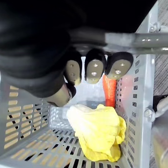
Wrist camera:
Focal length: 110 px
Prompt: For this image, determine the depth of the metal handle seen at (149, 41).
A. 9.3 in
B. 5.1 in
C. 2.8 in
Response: C

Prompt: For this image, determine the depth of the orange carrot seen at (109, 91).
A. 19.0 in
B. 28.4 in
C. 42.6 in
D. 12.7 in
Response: D

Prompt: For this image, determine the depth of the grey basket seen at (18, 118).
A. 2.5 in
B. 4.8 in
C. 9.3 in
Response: C

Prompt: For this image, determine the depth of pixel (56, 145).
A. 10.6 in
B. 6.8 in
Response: A

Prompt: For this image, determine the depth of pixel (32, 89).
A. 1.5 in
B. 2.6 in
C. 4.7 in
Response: B

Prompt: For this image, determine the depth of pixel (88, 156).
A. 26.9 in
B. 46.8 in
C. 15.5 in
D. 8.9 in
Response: D

